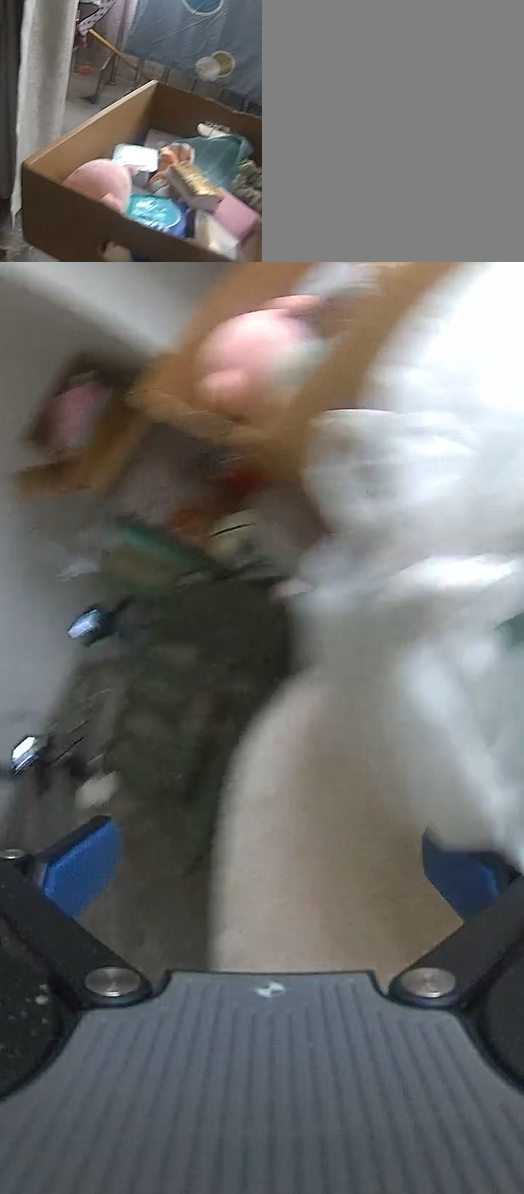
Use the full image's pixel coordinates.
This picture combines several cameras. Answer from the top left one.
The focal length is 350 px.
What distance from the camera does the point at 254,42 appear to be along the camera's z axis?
61.05 inches

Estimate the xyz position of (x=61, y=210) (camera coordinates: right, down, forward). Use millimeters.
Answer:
(-71, 81, 346)

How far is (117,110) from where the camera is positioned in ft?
1.726

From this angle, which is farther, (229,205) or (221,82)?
(221,82)

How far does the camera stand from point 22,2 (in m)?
0.703

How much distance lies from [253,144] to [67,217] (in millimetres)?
402

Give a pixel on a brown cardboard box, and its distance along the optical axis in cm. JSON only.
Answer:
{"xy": [82, 233], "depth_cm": 34.3}

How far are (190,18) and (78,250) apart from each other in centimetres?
149.1

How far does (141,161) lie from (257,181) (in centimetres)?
20.7

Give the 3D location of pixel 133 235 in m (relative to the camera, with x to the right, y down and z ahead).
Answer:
(0.003, 0.095, 0.313)

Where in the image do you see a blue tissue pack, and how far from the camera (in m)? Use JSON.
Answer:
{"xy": [153, 211], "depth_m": 0.419}

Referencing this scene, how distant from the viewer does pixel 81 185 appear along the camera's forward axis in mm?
389

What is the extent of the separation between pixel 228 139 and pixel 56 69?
52.8 cm

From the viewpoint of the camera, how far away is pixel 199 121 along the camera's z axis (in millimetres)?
648

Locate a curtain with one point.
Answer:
(35, 35)

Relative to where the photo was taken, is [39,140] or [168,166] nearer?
[168,166]

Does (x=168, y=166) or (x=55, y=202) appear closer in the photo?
(x=55, y=202)

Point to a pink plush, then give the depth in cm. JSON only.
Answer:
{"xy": [101, 179], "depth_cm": 39.1}

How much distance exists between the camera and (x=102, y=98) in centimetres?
178.9

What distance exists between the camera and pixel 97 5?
110.5 cm

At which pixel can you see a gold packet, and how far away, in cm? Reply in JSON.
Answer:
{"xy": [195, 186], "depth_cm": 44.9}

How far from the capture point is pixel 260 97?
162.0 cm
